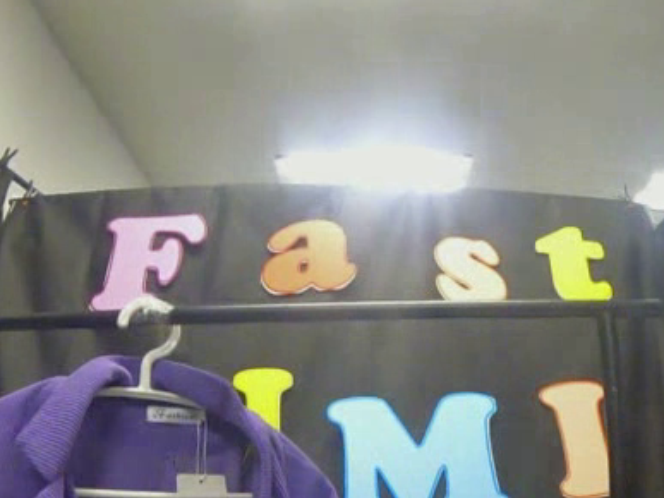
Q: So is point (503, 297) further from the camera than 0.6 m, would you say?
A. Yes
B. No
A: A
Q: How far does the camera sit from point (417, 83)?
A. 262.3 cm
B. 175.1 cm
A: A
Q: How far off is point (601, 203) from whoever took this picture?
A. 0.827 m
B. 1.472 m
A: B
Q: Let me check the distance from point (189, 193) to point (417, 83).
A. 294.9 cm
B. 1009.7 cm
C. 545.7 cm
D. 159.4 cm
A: D
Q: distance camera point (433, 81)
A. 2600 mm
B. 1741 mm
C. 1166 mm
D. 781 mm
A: A
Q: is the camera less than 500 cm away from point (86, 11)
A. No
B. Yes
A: B
